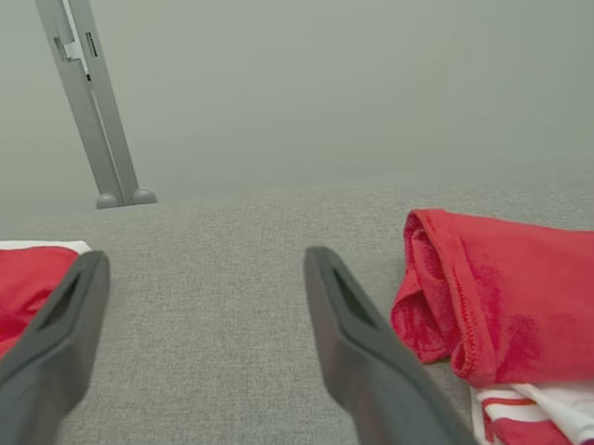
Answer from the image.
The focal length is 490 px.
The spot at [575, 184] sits 17.8 inches from the camera.
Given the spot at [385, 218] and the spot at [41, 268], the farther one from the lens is the spot at [385, 218].
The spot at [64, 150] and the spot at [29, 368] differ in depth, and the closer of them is the spot at [29, 368].
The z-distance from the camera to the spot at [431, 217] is 12.4 inches.
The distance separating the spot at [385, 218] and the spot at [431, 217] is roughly 3.9 inches.
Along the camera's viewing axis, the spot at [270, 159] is 32.2 inches out.
